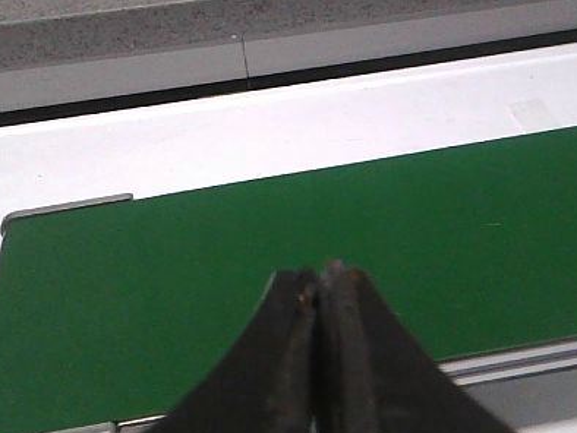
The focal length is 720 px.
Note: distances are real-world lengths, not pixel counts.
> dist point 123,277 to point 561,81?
It comes to 40.8 cm.
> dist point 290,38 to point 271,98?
It comes to 5.5 cm.
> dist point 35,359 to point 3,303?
It comes to 4.7 cm.
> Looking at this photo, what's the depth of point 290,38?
The depth is 61.3 cm.
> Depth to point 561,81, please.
It's about 60.1 cm away.
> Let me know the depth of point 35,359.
Depth: 36.8 cm.
